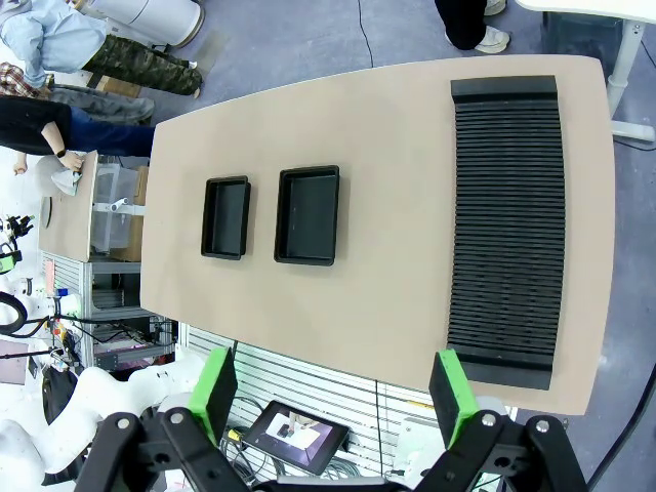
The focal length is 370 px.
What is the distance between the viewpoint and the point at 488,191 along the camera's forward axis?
21.08 inches

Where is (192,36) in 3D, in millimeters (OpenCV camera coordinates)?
(-1054, -1704, 2378)

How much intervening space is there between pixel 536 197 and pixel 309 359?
524 mm

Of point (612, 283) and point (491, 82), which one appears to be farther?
point (612, 283)

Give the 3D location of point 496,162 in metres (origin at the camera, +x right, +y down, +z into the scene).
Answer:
(0.268, -0.146, 0.527)

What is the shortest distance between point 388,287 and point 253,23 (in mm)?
2168

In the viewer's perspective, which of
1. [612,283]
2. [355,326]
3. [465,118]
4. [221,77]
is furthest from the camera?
[221,77]

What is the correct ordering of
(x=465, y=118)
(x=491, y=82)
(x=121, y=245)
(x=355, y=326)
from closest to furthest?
(x=491, y=82) → (x=465, y=118) → (x=355, y=326) → (x=121, y=245)

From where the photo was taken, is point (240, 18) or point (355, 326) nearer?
point (355, 326)

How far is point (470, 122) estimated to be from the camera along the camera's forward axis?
0.548 metres

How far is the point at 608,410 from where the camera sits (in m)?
1.055

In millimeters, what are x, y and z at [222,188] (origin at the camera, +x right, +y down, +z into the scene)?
(-257, -164, 871)

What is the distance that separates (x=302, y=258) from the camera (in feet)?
2.335

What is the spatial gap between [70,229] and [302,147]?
1764mm

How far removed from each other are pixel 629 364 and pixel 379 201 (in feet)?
4.114

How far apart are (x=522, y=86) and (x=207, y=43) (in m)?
2.493

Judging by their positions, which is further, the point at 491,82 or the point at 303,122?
the point at 303,122

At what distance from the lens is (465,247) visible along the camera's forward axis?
55.6 cm

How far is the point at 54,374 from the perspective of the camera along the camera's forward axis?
5.232ft

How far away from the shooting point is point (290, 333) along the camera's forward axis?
75.5 cm

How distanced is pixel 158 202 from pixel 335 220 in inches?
25.09

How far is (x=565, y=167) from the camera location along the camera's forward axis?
482mm

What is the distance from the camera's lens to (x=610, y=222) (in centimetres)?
44.5
